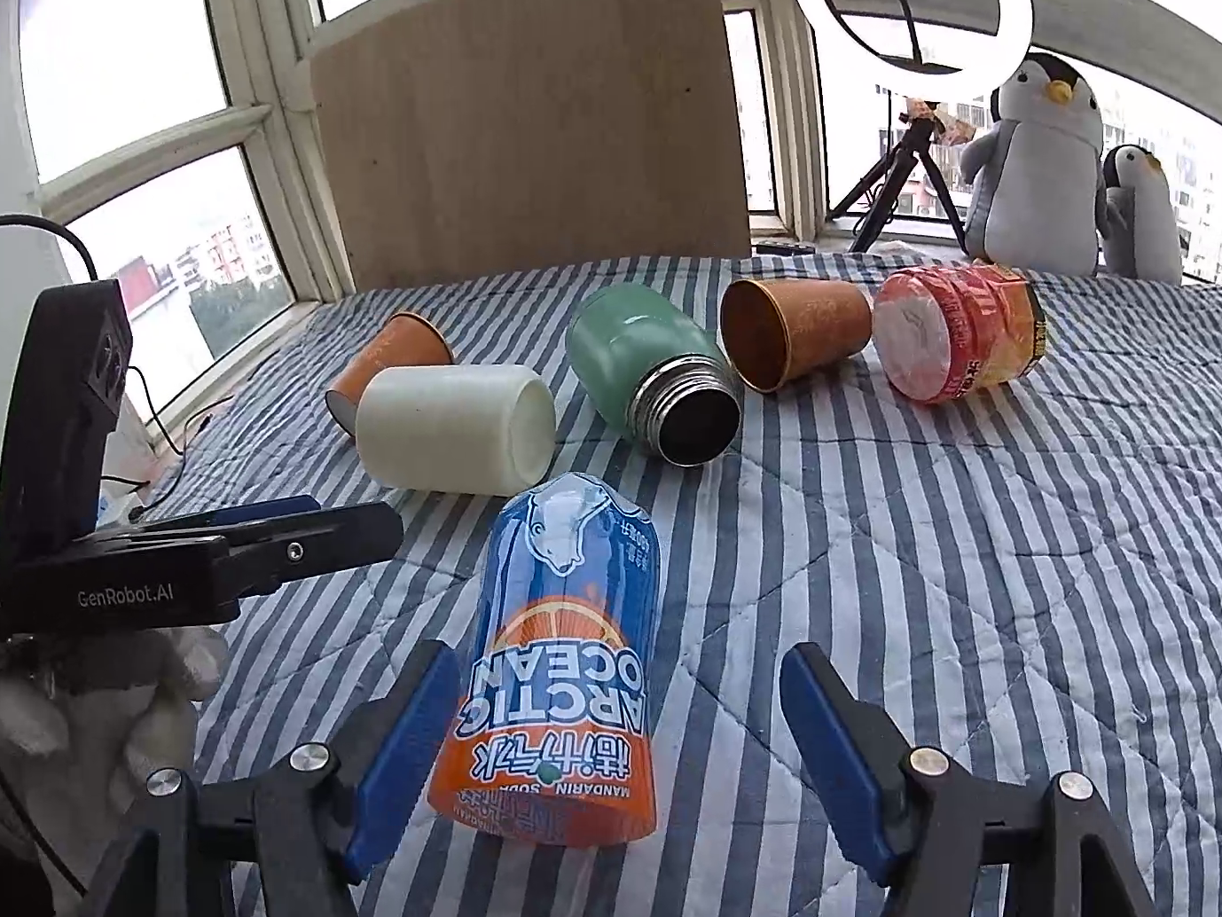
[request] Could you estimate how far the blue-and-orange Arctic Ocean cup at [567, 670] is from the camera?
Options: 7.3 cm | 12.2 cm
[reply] 12.2 cm
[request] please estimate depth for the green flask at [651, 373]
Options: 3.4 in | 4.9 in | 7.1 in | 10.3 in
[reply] 10.3 in
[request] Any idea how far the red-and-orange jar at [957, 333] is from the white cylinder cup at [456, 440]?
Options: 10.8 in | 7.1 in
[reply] 10.8 in
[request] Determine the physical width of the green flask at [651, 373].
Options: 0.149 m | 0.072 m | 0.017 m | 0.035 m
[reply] 0.072 m
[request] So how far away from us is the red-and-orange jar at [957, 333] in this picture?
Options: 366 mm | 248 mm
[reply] 248 mm
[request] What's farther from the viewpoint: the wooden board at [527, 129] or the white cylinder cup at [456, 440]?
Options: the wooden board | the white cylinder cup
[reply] the wooden board
